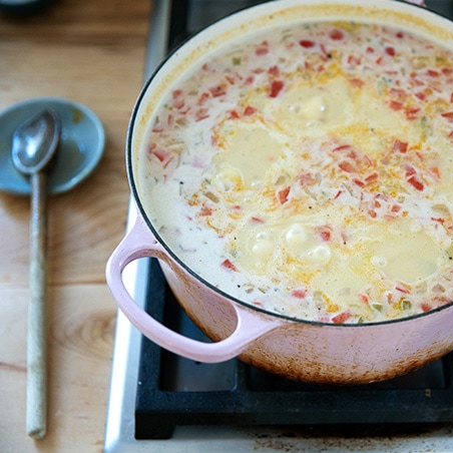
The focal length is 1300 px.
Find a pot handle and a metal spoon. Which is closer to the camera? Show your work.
Pot handle: pixel (155, 329), depth: about 71.5 cm
Metal spoon: pixel (36, 166), depth: about 89.7 cm
Compare the depths: 71.5 < 89.7
Answer: pot handle
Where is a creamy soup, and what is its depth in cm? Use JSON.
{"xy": [339, 171], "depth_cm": 83.5}
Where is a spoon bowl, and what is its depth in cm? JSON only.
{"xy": [36, 142], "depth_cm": 90.6}
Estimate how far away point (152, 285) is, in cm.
85.5
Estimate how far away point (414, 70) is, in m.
0.891
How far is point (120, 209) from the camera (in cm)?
91.8
